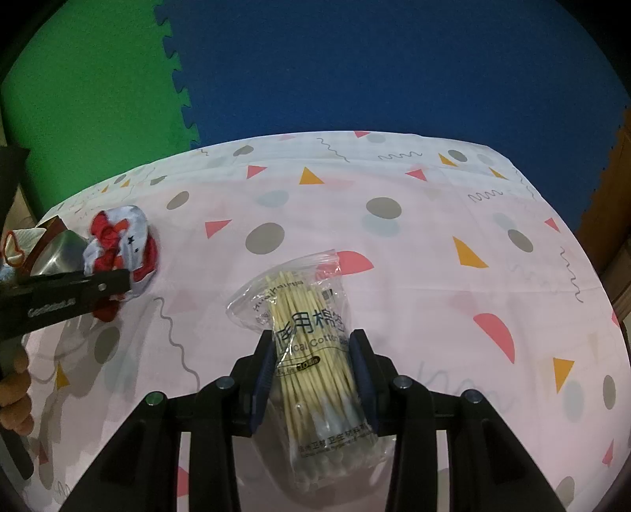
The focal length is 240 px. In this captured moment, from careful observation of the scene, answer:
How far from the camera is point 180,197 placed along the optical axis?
24.8 centimetres

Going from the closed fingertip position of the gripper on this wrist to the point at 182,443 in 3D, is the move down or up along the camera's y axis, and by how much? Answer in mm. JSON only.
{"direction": "down", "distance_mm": 52}

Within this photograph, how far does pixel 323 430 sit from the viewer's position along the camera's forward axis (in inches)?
3.06

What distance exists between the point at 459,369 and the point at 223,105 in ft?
1.460

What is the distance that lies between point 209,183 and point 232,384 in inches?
9.96

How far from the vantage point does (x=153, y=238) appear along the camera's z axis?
202 millimetres

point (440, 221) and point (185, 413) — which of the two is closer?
point (185, 413)

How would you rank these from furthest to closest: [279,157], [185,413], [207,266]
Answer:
1. [279,157]
2. [207,266]
3. [185,413]

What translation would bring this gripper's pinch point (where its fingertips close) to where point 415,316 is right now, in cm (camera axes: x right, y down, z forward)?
(6.0, -1.1, 0.2)

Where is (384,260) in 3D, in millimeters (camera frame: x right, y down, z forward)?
(50, -8, 160)

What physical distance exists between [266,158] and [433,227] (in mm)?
218

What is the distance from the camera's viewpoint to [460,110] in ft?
0.906

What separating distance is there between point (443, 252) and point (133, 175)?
19.69 inches

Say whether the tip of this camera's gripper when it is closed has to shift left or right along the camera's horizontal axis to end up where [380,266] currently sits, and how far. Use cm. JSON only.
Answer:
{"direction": "right", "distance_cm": 4.5}

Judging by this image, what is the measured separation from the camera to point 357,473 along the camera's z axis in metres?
0.081

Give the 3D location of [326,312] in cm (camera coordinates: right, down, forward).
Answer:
(0.7, 1.9, 11.7)

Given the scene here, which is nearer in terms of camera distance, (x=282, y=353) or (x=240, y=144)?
(x=282, y=353)

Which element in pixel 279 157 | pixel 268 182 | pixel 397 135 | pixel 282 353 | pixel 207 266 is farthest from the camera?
pixel 397 135

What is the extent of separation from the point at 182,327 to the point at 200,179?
0.210 m

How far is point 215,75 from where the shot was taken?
26.6 cm

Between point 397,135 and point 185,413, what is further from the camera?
point 397,135

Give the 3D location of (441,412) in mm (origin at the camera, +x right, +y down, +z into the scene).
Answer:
(43, 46, 62)

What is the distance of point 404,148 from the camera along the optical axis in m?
0.286

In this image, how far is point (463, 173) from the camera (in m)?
0.245

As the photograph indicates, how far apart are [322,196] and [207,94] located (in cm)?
29.8

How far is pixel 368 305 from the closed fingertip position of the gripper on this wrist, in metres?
0.037

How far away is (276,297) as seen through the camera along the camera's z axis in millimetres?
124
